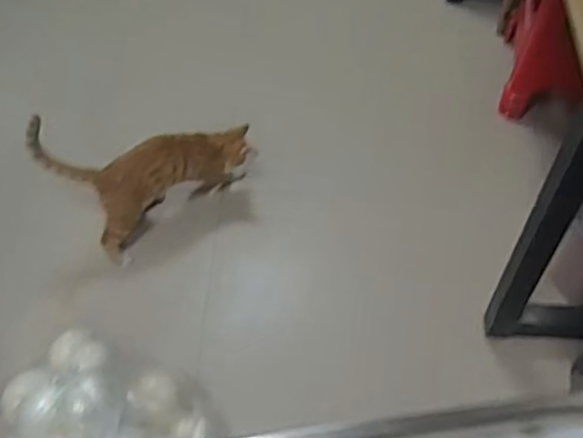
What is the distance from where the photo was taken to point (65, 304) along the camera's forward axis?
61.60 inches

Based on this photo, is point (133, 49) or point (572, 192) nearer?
point (572, 192)

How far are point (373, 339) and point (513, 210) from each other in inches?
15.83

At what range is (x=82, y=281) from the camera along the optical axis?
62.51 inches

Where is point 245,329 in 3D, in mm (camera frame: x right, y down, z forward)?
(-99, 239, 1528)

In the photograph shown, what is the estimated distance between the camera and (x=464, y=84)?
1986 mm

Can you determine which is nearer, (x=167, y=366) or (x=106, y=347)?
(x=106, y=347)

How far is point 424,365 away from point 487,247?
27.8 cm

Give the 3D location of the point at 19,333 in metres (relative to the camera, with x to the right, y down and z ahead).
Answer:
(-0.596, 0.252, 1.549)

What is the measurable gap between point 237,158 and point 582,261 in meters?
0.76

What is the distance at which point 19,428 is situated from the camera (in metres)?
1.10

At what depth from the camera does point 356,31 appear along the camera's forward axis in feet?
7.17

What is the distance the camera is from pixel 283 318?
1523 mm

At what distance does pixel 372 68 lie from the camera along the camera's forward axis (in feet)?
6.70

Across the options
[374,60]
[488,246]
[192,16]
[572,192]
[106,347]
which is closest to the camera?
[572,192]

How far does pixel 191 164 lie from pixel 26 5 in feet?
3.63

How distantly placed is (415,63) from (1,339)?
51.48 inches

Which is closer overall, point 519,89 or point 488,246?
point 488,246

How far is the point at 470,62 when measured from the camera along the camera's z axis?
2.02m

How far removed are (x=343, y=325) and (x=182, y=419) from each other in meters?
0.42

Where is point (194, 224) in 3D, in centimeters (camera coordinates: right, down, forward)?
(-22.8, 1.2, 165.6)

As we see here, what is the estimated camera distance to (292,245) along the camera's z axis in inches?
62.43

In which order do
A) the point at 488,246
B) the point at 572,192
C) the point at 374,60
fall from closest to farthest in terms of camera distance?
the point at 572,192, the point at 488,246, the point at 374,60
